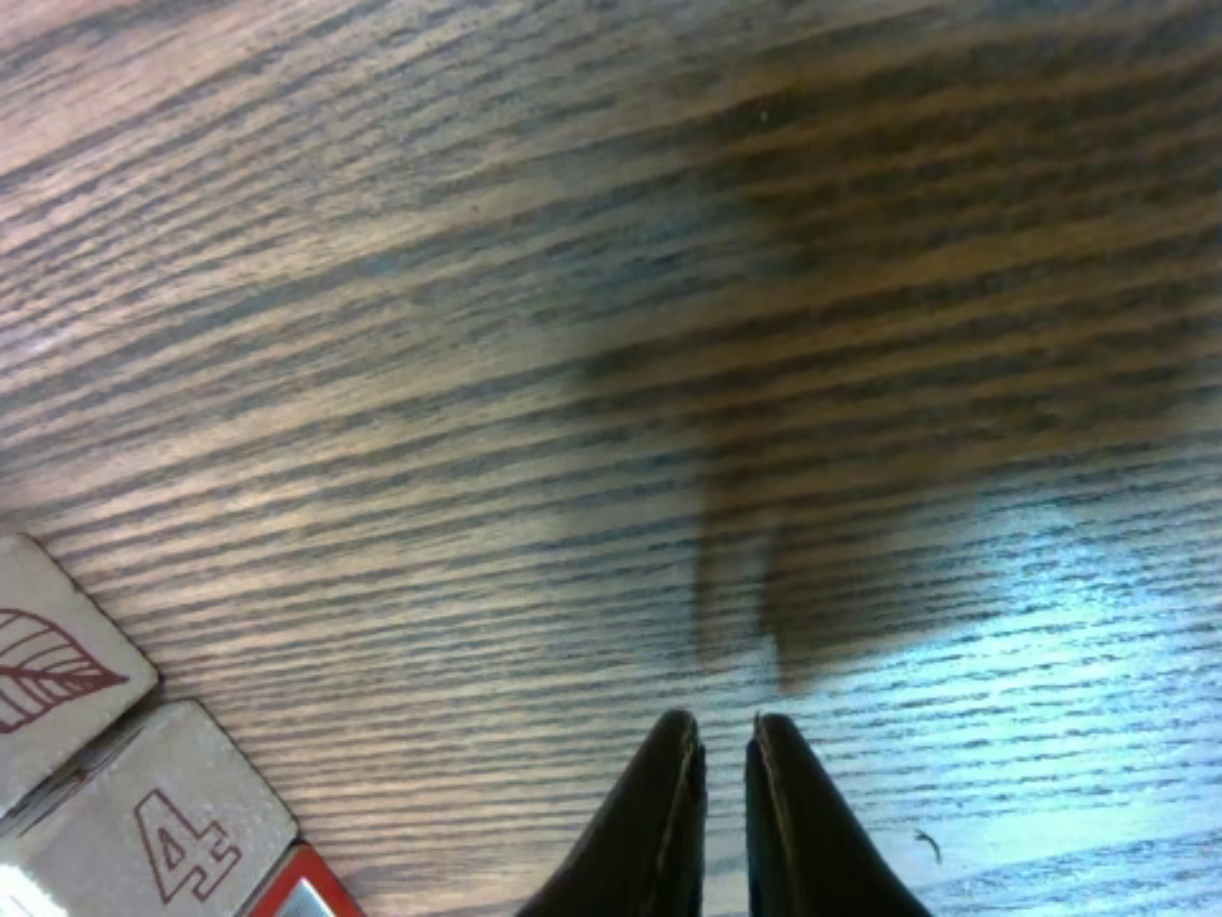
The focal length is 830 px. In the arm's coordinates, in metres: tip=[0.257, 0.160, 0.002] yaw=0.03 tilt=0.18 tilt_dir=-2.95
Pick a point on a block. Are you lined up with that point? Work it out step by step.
Block: pixel (34, 673)
Spot straight below the gripper: (737, 684)
Error right in the picture ≈ -0.098 m
Error up in the picture ≈ -0.005 m
Picture right, in the arm's axes = (cos(yaw), sin(yaw)) = (cos(0.03), sin(0.03)) = (1.000, 0.030)
Picture up, in the arm's axes = (-sin(yaw), cos(yaw)) = (-0.030, 1.000)
Move = error right × picture right + error up × picture up = -0.098 × (1.000, 0.030) + (-0.005) × (-0.030, 1.000) = (-0.098, -0.008) m
New position = tip + move = (0.257, 0.160) + (-0.098, -0.008) = (0.159, 0.152) m
Length of the move = √((-0.098)² + (-0.008)²) = 0.098 m
Lined up (within 0.02 m)? 0.098 ≥ 0.02, so no
